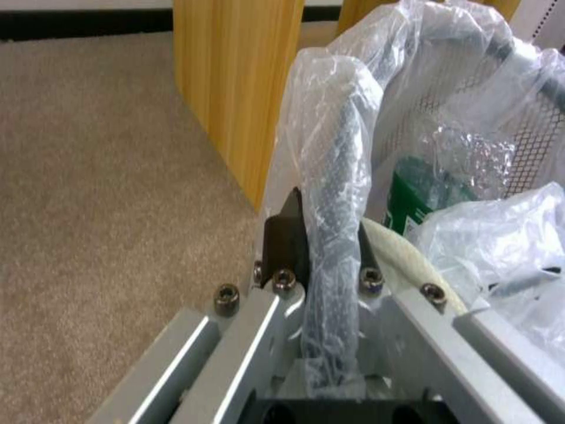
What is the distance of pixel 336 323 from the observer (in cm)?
8.9

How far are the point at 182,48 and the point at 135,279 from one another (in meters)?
0.404

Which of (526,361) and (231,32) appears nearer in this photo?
(526,361)

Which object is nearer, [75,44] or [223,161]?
[223,161]

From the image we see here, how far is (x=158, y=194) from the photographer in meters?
0.515

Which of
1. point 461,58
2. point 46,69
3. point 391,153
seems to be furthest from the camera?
point 46,69

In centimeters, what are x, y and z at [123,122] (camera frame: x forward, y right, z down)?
(60.5, -33.7, -14.6)

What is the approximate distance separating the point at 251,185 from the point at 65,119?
39.6 cm

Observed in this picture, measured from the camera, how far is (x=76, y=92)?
62.7 cm

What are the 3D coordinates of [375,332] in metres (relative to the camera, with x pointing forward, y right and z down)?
(0.092, 0.030, 0.028)

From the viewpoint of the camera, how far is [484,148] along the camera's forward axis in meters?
0.175

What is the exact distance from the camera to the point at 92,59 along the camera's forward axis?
0.716 meters

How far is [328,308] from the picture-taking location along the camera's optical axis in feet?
0.296

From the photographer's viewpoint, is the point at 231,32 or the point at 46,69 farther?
the point at 46,69

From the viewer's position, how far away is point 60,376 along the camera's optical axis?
0.330m

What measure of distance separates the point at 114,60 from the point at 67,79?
122 mm

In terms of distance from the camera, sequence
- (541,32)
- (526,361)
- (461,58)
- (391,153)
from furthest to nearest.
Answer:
1. (541,32)
2. (391,153)
3. (461,58)
4. (526,361)

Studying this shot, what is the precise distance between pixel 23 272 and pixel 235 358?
469mm

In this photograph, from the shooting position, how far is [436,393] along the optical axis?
69 millimetres

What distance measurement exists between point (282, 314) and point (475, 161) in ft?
0.517

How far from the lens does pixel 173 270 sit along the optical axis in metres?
0.437

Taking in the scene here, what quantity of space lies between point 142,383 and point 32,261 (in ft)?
1.518

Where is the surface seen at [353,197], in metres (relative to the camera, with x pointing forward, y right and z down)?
(0.099, 0.024, -0.004)
